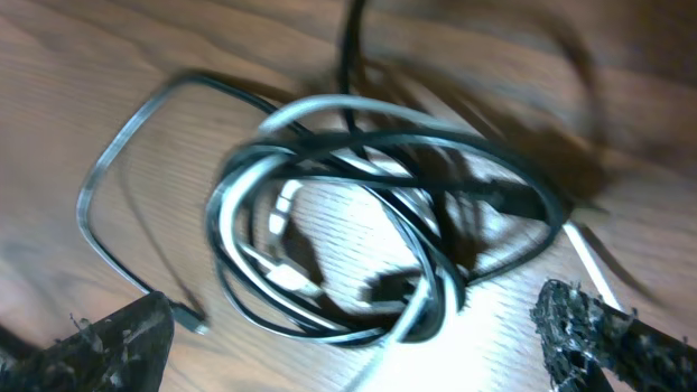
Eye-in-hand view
Would you say point (381, 305) is behind point (86, 302), depth-wise, from the camera's view?
a) Yes
b) No
Answer:
b
camera to point (374, 252) distance pls
a) 8.8 centimeters
b) 15.4 centimeters
Answer:
b
closer to camera: point (91, 143) or point (653, 320)?
a) point (653, 320)
b) point (91, 143)
Answer:
a
Estimate the camera's range to point (439, 148).
a) 30.5 centimeters
b) 19.4 centimeters
c) 7.9 centimeters
d) 12.4 centimeters
Answer:
d
What is the depth value of point (514, 292)?
a) 13.4 centimeters
b) 26.5 centimeters
c) 52.6 centimeters
d) 104.2 centimeters
Answer:
a
